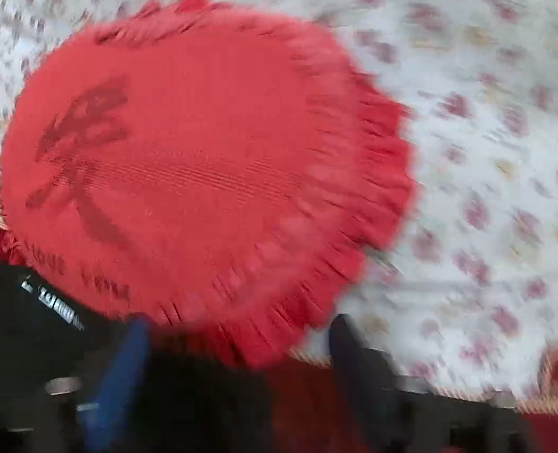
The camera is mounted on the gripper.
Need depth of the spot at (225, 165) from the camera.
The spot at (225, 165) sits about 20.9 centimetres away.
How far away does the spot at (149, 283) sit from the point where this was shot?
Looks like 21.7 centimetres.
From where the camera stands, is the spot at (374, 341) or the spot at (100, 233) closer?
The nearer one is the spot at (100, 233).
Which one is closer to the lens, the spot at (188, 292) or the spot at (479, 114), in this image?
The spot at (188, 292) is closer.
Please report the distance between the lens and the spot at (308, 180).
21.2 centimetres.
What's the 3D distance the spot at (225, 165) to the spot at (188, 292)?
9.0 centimetres or so.
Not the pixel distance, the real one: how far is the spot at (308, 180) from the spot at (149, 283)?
The distance is about 13.1 centimetres.
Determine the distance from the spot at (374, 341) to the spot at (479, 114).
Best guess: 25.9 centimetres.
